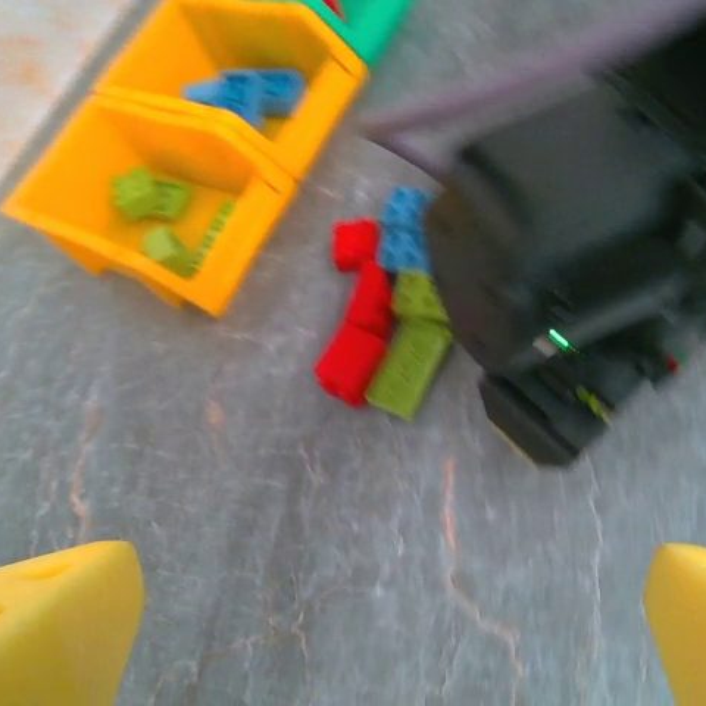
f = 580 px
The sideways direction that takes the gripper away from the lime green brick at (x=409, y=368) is left.
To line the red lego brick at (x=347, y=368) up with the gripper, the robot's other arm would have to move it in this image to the right.
